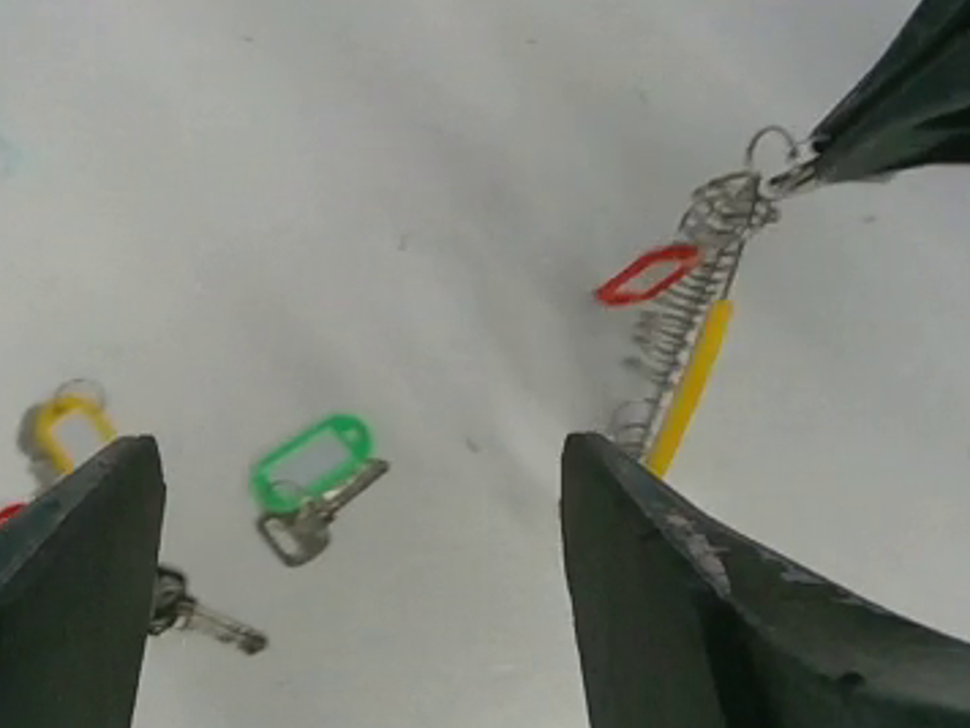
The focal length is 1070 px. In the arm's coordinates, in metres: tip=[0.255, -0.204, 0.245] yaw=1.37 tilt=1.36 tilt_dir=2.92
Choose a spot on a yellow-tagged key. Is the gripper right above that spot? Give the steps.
Yellow-tagged key: pixel (53, 418)
Going straight down, the gripper lands at: (295, 700)
Error right in the picture: about -0.089 m
Error up in the picture: about 0.093 m
Picture right, in the arm's axes = (cos(yaw), sin(yaw)) = (cos(1.37), sin(1.37)) = (0.199, 0.980)
Picture up, in the arm's axes = (-sin(yaw), cos(yaw)) = (-0.980, 0.199)
Move = error right * picture right + error up * picture up = -0.089 * (0.199, 0.980) + 0.093 * (-0.980, 0.199) = (-0.109, -0.069) m
Goal = tip + move = (0.255, -0.204) + (-0.109, -0.069) = (0.146, -0.273) m
Length of the move = sqrt((-0.109)^2 + (-0.069)^2) = 0.129 m
Lined up (within 0.02 m)? 0.129 >= 0.02, so no
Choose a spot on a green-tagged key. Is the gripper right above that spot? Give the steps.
Green-tagged key: pixel (314, 475)
Going straight down, the gripper lands at: (295, 700)
Error right in the picture: about 0.005 m
Error up in the picture: about 0.077 m
Picture right, in the arm's axes = (cos(yaw), sin(yaw)) = (cos(1.37), sin(1.37)) = (0.199, 0.980)
Picture up, in the arm's axes = (-sin(yaw), cos(yaw)) = (-0.980, 0.199)
Move = error right * picture right + error up * picture up = 0.005 * (0.199, 0.980) + 0.077 * (-0.980, 0.199) = (-0.074, 0.020) m
Goal = tip + move = (0.255, -0.204) + (-0.074, 0.020) = (0.181, -0.184) m
Length of the move = sqrt((-0.074)^2 + 0.020^2) = 0.077 m
Lined up (within 0.02 m)? 0.077 >= 0.02, so no
